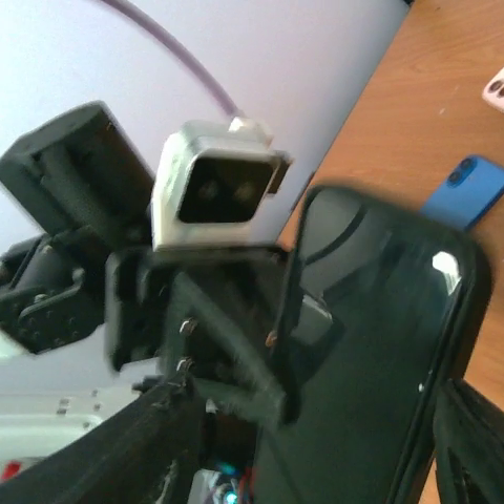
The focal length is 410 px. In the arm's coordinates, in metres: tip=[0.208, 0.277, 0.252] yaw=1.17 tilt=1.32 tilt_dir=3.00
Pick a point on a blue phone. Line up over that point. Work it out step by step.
Blue phone: pixel (475, 186)
Where the gripper would land: (401, 421)
Gap right in the image ≈ -0.015 m (as if seen from straight overhead; perspective puts the point's pixel right of the landing spot)
Gap up in the image ≈ 0.281 m
Image right, in the arm's axes = (cos(yaw), sin(yaw)) = (cos(1.17), sin(1.17)) = (0.390, 0.921)
Image up, in the arm's axes = (-sin(yaw), cos(yaw)) = (-0.921, 0.390)
Move = gap right × image right + gap up × image up = -0.015 × (0.390, 0.921) + 0.281 × (-0.921, 0.390) = (-0.265, 0.096) m
New position = tip + move = (0.208, 0.277) + (-0.265, 0.096) = (-0.057, 0.373) m
Length of the move = √((-0.265)² + 0.096²) = 0.282 m
Already lined up (within 0.02 m)? 0.282 ≥ 0.02, so no
